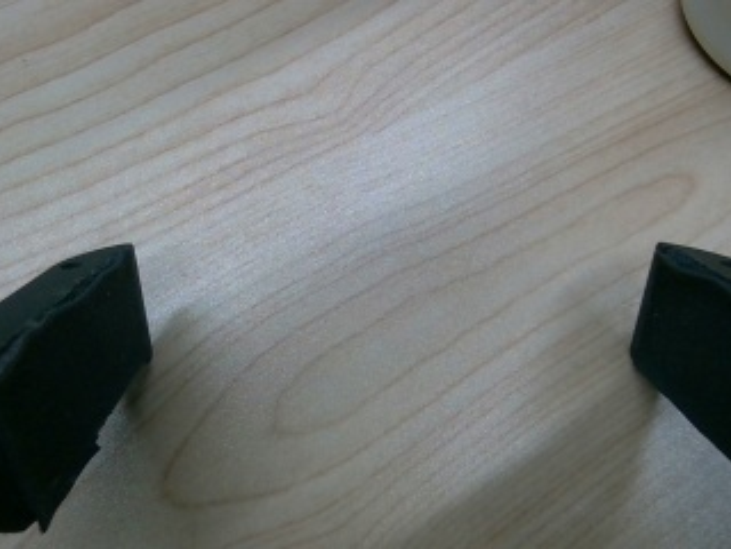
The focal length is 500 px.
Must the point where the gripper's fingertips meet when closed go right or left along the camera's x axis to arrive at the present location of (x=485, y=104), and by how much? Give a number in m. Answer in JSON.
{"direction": "right", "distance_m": 0.021}

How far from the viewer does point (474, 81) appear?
12.1 centimetres

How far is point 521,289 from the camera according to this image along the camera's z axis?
3.98 inches

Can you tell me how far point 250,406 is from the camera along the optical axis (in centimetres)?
9.1

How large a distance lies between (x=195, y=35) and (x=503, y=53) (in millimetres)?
78

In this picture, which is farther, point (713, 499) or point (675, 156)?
point (675, 156)

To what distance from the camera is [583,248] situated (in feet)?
0.345

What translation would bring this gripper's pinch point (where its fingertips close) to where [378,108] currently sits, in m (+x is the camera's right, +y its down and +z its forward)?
(-0.005, -0.041, 0.005)

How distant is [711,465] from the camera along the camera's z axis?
0.090 meters

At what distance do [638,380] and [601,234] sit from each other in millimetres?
31

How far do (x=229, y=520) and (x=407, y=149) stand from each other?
83 millimetres

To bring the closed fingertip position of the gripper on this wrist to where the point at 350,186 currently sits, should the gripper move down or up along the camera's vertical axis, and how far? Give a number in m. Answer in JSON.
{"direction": "up", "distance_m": 0.021}

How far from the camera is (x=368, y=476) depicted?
0.087 m

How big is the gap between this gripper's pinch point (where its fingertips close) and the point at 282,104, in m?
0.051

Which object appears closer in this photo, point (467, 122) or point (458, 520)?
point (458, 520)

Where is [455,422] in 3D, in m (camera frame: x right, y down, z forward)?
(0.016, 0.027, 0.091)

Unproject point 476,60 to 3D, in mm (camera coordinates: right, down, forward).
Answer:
(27, -53, 123)

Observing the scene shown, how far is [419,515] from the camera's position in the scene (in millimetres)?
85

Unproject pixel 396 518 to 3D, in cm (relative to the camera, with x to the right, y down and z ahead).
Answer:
(0.5, 4.2, 8.5)

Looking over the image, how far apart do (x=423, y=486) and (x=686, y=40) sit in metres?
0.127

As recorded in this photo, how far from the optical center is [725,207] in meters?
0.110

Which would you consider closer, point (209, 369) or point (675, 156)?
point (209, 369)

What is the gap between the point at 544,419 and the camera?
0.092 metres

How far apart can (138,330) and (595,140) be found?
10.5 cm
